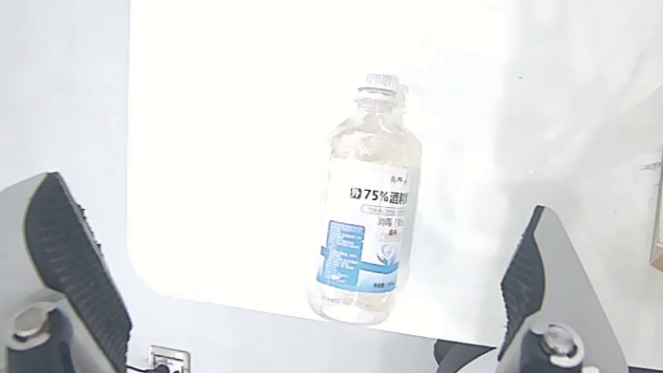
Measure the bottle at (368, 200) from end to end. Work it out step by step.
Physical span ≈ 17.8 cm
Edges: (351, 322), (386, 74)
Apparent span = √((386 − 351)² + (322 − 74)²) = 250 px
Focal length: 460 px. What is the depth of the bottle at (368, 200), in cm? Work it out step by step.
Depth = focal length × physical span / apparent span = 460 × 17.8 / 250 = 32.8 cm
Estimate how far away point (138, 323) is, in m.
1.14
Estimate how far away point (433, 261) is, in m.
0.36
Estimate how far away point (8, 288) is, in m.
0.09
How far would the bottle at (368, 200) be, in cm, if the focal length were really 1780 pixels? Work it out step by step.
Depth = focal length × physical span / apparent span = 1780 × 17.8 / 250 = 126.7 cm
